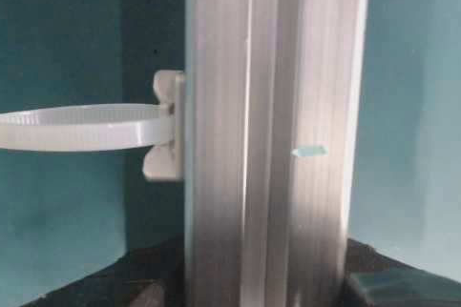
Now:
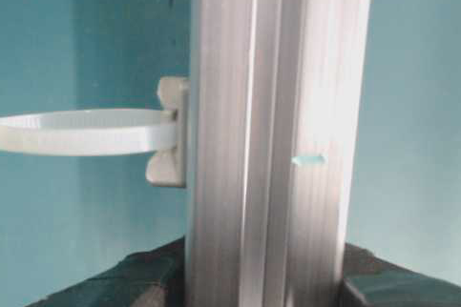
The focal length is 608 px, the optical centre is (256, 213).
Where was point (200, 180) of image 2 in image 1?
moved
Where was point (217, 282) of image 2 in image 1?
moved
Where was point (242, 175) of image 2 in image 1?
moved
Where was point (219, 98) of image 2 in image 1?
moved
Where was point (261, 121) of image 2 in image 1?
moved
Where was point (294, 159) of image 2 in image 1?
moved
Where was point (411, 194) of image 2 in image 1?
out of view
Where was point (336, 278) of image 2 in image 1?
moved
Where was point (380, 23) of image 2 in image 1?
out of view
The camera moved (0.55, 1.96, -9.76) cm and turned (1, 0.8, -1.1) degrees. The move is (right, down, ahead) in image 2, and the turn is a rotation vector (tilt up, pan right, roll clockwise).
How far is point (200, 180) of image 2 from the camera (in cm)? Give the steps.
Same point in image 1: it moved, so can't triangulate
Depth ≈ 10.9 cm
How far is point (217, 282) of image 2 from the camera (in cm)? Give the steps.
Same point in image 1: it moved, so can't triangulate
Depth ≈ 11.3 cm
